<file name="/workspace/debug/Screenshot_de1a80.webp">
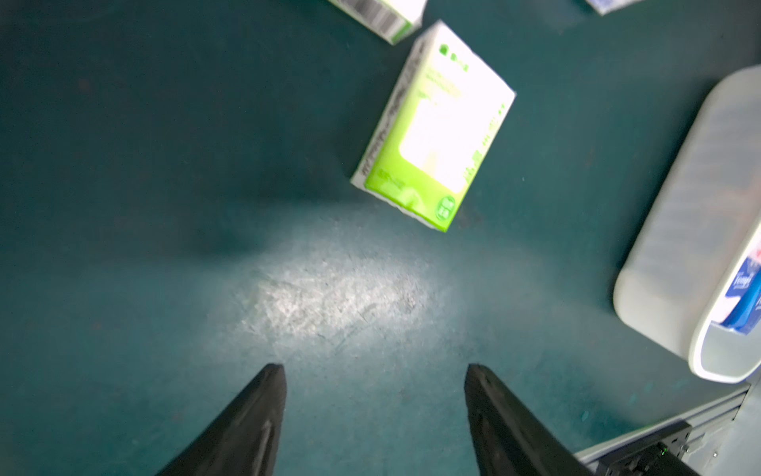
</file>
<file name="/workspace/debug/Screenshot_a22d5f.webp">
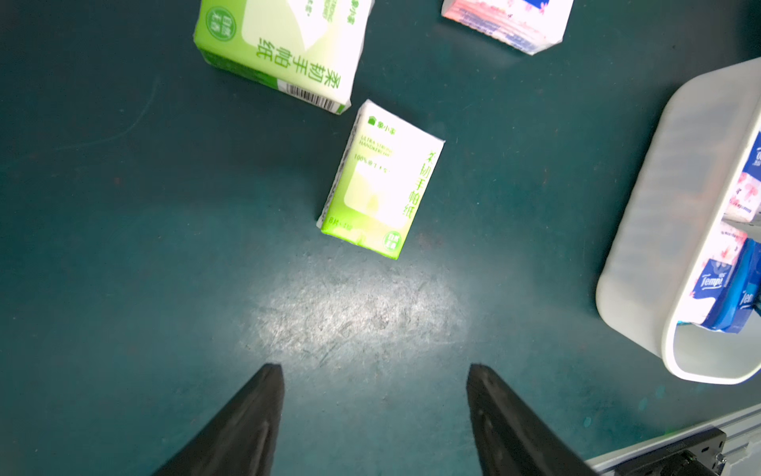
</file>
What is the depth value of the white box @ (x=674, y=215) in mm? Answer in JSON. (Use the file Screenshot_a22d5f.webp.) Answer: {"value_mm": 198}
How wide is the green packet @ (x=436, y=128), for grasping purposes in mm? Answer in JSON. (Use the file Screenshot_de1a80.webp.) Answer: {"value_mm": 53}
